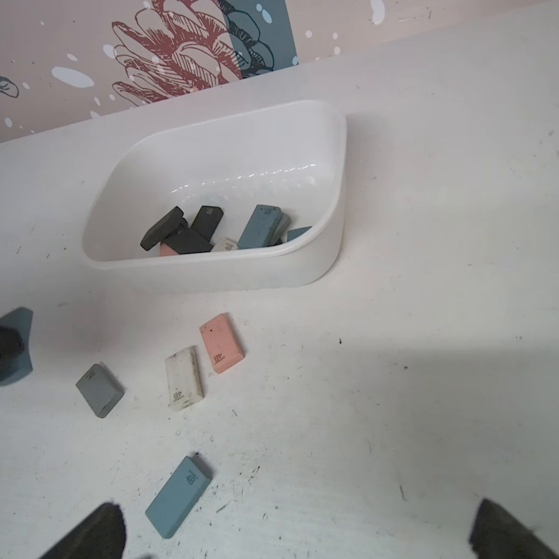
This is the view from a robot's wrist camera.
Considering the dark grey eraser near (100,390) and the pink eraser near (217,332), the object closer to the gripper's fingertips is the pink eraser.
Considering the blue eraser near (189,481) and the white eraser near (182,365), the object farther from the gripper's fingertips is the white eraser.
